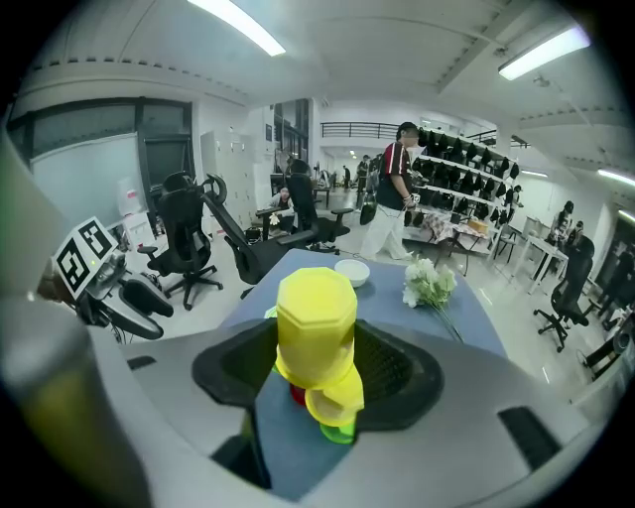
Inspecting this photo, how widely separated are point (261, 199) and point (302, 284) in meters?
3.654

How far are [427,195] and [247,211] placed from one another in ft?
10.832

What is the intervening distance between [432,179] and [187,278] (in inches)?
135.52

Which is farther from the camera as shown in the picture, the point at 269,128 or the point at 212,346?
the point at 269,128

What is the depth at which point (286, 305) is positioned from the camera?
8.3 cm

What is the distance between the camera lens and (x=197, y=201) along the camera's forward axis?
1.024m

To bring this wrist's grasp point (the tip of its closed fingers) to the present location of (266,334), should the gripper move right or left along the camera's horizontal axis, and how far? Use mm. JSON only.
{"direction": "left", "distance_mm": 22}

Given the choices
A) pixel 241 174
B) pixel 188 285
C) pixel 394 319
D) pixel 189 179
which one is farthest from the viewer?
pixel 241 174

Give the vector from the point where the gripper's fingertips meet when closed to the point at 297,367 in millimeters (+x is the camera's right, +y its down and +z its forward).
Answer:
(-8, 32, -16)

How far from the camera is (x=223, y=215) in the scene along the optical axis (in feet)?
2.314

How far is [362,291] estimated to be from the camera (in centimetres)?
41.0

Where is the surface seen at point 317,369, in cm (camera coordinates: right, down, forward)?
(0.0, 8.4, 8.7)

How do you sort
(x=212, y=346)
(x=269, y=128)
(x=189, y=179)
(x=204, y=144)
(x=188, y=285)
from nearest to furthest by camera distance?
(x=212, y=346)
(x=189, y=179)
(x=188, y=285)
(x=204, y=144)
(x=269, y=128)

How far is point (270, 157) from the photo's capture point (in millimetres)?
3673

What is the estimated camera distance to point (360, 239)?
98.19 inches

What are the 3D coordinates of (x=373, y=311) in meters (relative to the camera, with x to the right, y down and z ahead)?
(0.140, 0.156, 0.345)

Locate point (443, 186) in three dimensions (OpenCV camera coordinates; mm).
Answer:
(1914, -956, 1782)

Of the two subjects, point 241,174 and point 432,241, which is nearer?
point 432,241

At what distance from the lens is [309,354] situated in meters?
0.082

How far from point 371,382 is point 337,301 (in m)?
0.052

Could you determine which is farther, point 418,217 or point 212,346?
point 418,217

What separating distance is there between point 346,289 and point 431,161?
262.9 cm

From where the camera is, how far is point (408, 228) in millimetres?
2245

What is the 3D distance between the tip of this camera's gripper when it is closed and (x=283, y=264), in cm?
43.0

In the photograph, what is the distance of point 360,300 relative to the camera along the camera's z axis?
1.243 feet

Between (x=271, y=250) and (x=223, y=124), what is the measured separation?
118.98 inches

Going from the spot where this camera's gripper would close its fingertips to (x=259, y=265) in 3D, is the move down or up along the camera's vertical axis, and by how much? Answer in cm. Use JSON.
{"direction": "down", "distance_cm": 5.8}
